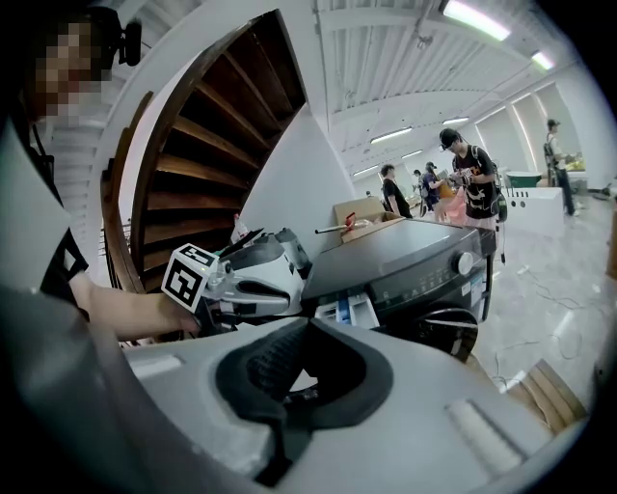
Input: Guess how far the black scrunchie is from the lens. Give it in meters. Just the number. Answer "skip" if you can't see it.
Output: skip
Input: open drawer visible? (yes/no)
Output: Yes
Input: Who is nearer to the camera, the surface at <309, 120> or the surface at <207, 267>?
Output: surface at <207, 267>
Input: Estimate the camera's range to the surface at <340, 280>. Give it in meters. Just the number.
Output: 0.44
